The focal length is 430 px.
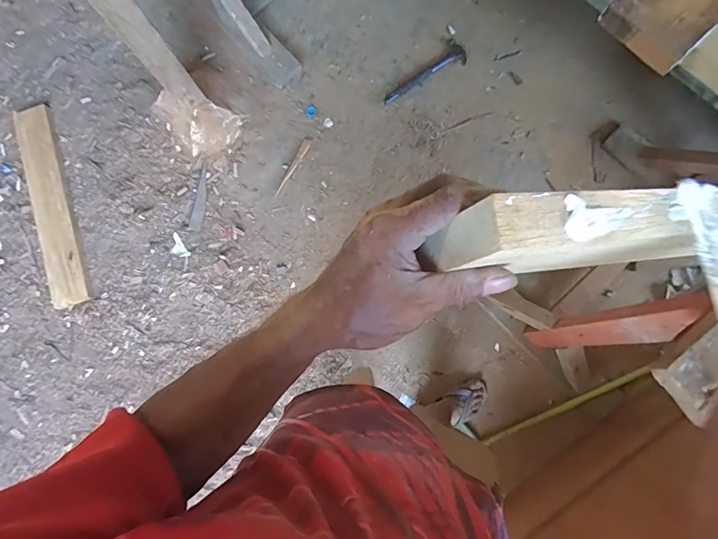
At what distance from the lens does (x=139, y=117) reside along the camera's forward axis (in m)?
1.450

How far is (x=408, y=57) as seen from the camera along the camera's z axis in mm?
1531

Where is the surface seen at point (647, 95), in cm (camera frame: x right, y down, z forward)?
(94.2, -56.7, 140.2)

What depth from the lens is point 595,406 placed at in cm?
120.6

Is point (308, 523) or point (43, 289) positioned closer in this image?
point (308, 523)

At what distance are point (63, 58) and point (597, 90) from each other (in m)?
1.876

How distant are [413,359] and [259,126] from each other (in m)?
0.931

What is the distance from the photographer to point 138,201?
1.387m

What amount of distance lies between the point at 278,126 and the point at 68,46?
838 mm

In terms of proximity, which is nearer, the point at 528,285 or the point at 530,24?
the point at 528,285

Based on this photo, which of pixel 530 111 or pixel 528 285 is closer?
pixel 528 285

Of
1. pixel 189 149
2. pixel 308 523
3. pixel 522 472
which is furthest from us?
pixel 189 149

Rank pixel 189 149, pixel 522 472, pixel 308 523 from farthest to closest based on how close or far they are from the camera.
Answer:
pixel 189 149, pixel 522 472, pixel 308 523

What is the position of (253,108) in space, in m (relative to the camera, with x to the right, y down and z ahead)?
(-0.364, -0.552, 1.477)

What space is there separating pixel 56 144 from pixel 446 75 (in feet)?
4.393

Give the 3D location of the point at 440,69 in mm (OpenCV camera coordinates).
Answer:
(286, -699, 1500)

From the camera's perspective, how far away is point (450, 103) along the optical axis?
1495 mm

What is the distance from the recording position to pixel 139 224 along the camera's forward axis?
1360 millimetres

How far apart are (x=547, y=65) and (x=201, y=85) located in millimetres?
1191

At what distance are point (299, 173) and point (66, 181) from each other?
29.26 inches

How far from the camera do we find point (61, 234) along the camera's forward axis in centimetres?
137.2

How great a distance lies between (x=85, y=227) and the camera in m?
1.353

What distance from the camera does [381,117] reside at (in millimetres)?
1488
